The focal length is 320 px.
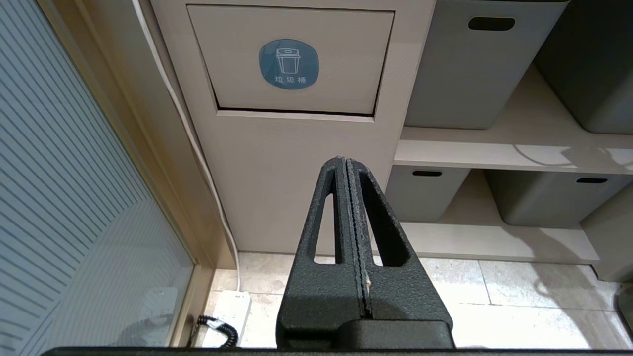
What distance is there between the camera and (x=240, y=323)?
87.8cm

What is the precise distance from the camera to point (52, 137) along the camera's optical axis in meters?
0.420

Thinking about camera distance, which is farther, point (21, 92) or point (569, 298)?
point (569, 298)

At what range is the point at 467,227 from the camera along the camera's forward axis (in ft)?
3.521

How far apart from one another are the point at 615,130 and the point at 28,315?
1143 millimetres

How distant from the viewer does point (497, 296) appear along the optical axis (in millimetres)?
954

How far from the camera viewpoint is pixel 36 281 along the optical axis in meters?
0.412

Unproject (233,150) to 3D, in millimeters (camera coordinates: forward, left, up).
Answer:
(703, 179, 72)

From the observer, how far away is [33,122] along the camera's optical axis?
0.393 metres

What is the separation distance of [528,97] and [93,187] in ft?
3.313

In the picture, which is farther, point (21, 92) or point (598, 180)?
point (598, 180)

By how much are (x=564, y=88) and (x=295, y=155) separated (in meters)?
0.737

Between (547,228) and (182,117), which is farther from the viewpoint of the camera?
(547,228)

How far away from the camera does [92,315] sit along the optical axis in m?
0.520

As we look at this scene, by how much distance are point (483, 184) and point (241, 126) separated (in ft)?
3.092

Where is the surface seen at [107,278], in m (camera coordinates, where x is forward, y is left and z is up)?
(0.550, 0.356, -0.161)

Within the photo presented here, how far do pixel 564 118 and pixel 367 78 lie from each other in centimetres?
59.1

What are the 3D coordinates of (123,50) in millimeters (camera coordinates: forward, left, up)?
(478, 286, 198)

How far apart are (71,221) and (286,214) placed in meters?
0.496

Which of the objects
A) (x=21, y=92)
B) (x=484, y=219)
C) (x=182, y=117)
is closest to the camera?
(x=21, y=92)

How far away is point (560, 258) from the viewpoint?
100.6 cm

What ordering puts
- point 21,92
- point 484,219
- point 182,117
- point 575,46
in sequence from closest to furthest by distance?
point 21,92 < point 182,117 < point 575,46 < point 484,219

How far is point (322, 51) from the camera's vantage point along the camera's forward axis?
0.516 meters
